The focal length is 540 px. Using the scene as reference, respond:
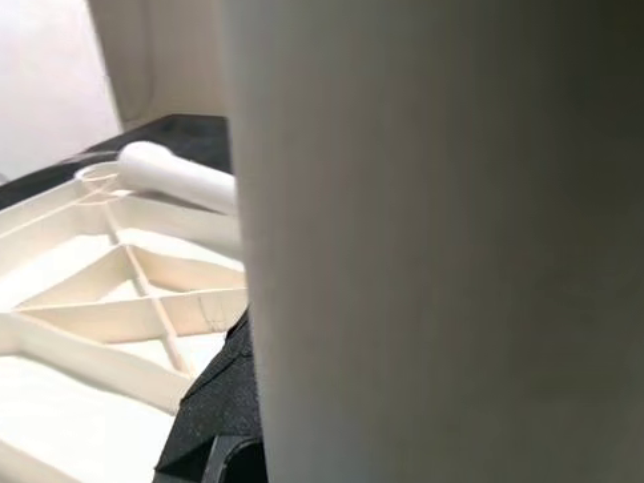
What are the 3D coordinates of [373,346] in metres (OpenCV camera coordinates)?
(0.005, 0.010, 0.052)

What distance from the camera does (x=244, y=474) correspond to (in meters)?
0.06

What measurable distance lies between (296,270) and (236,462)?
0.03 meters

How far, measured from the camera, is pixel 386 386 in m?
0.05

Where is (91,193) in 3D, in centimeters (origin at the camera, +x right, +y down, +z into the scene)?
(-18.0, -3.8, 43.2)

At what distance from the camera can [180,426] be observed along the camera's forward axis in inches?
2.67

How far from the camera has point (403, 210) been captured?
0.150 ft

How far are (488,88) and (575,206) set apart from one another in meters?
0.01

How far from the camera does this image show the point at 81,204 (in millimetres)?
426

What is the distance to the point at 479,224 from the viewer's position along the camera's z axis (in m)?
0.04

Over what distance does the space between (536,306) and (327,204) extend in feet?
0.07

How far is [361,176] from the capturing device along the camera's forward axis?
46 mm

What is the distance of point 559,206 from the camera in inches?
1.65

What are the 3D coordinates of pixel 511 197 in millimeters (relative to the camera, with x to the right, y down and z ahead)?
(15, -4, 42)

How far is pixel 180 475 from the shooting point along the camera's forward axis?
0.208 ft
